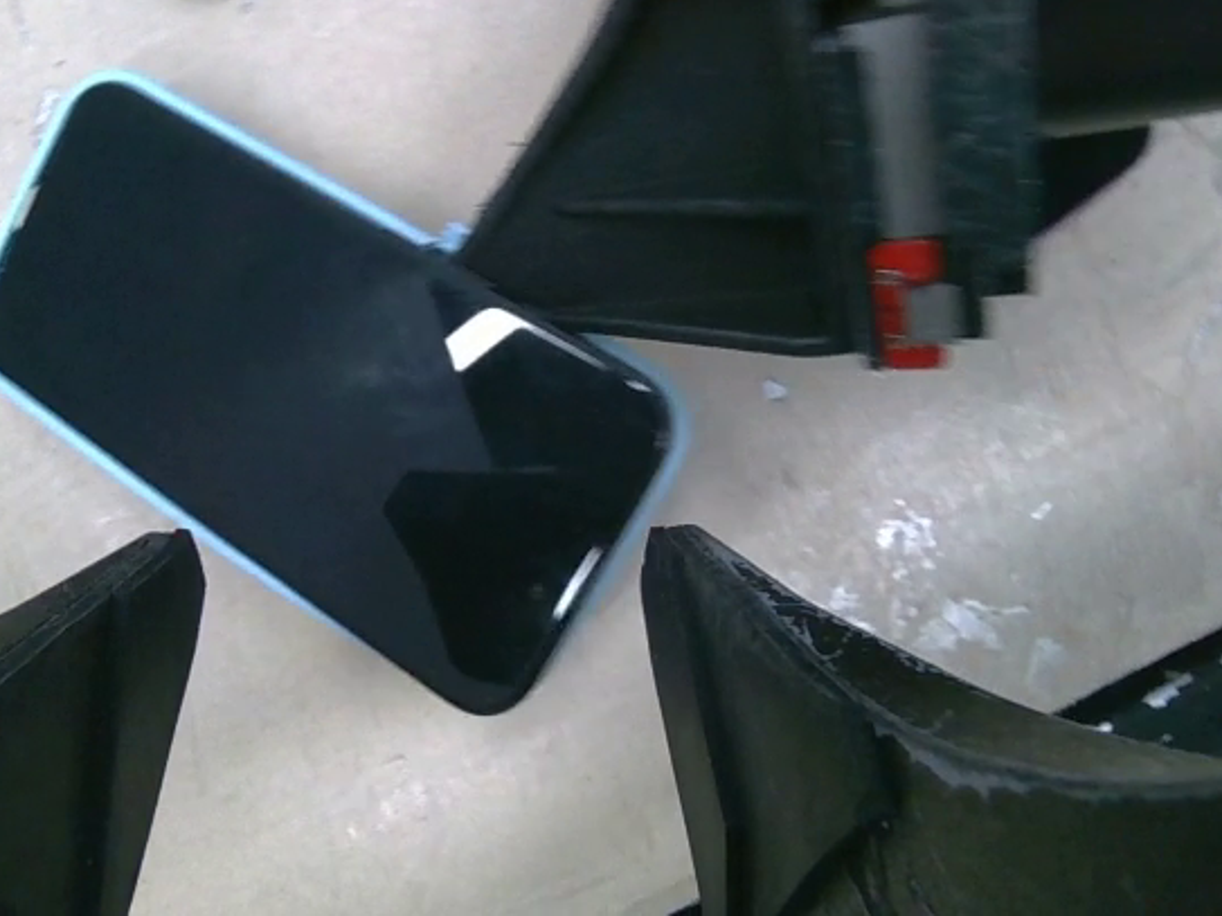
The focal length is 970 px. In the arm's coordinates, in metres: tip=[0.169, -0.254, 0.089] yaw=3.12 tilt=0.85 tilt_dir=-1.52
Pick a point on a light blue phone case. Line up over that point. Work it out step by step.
Light blue phone case: pixel (140, 84)
Spot straight below the gripper: (449, 519)
Error right in the image ≈ -0.067 m
Error up in the image ≈ 0.088 m
Image right, in the arm's axes = (cos(yaw), sin(yaw)) = (cos(3.12), sin(3.12)) = (-1.000, 0.022)
Image up, in the arm's axes = (-sin(yaw), cos(yaw)) = (-0.022, -1.000)
Move = error right * image right + error up * image up = -0.067 * (-1.000, 0.022) + 0.088 * (-0.022, -1.000) = (0.065, -0.089) m
New position = tip + move = (0.169, -0.254) + (0.065, -0.089) = (0.234, -0.343) m
Length of the move = sqrt(0.065^2 + (-0.089)^2) = 0.110 m
Already lined up (within 0.02 m)? 0.110 >= 0.02, so no
